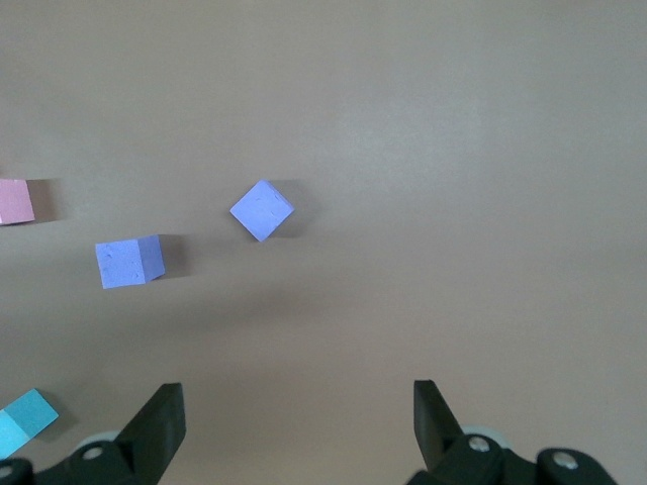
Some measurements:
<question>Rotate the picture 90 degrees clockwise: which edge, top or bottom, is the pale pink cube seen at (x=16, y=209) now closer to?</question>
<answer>top</answer>
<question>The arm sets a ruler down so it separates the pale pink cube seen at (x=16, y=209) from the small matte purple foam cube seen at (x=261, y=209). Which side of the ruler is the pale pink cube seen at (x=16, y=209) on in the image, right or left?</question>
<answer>left</answer>
